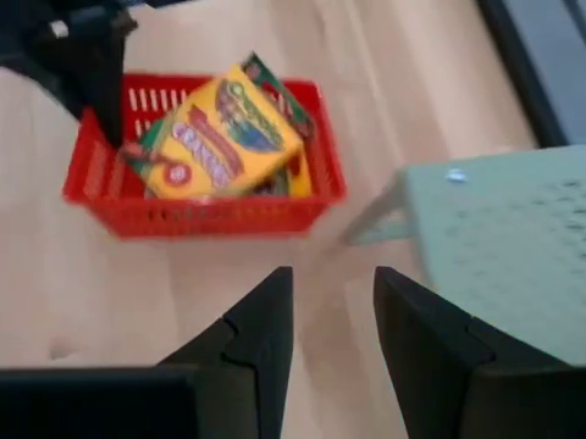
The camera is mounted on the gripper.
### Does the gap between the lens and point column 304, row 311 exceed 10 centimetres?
yep

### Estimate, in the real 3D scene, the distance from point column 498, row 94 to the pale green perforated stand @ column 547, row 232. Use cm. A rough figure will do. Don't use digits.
twenty-seven centimetres

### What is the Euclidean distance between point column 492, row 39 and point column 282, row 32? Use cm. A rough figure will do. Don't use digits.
twenty-four centimetres

